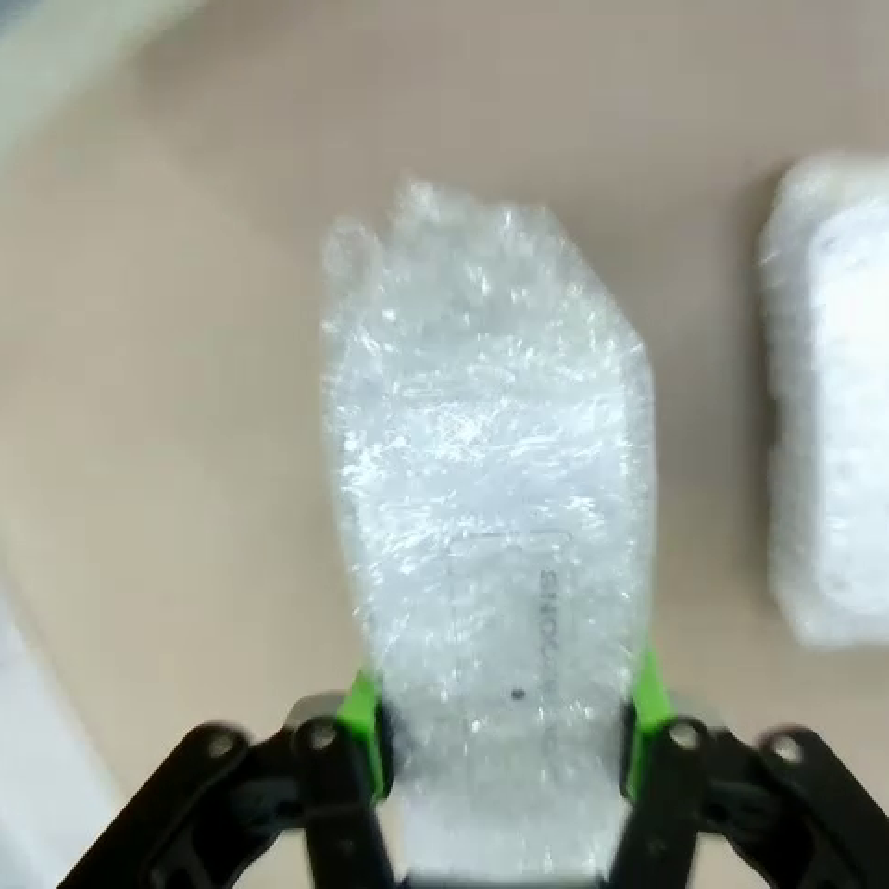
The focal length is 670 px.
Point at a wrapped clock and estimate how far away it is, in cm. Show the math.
Position in the image: (489, 502)
Edge pixels: (341, 535), (652, 525)
Apparent size = √((652 - 341)² + (535 - 525)²) = 311 px
True size ≈ 5.2 cm
Distance from the camera = focal length × true size / apparent size = 670 × 5.2 / 311 = 11.2 cm
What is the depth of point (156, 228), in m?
0.272
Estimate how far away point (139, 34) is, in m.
0.250
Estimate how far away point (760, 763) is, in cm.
9.2
